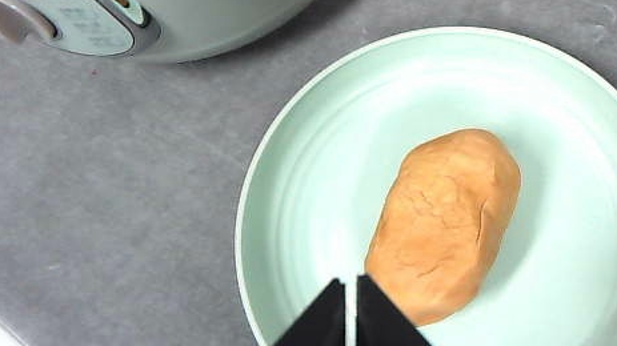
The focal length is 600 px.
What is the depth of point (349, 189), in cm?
31.3
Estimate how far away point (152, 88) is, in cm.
36.5
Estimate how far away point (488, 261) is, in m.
0.248
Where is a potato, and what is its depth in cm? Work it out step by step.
Position in the image: (451, 200)
Edges: (386, 202), (499, 246)
Span in pixels = √((499 − 386)² + (246 − 202)²) = 121 px
Real span ≈ 5.1 cm
Depth = focal length × real span / span in pixels = 600 × 5.1 / 121 = 25.3 cm
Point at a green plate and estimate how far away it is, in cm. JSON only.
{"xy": [564, 328], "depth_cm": 27.0}
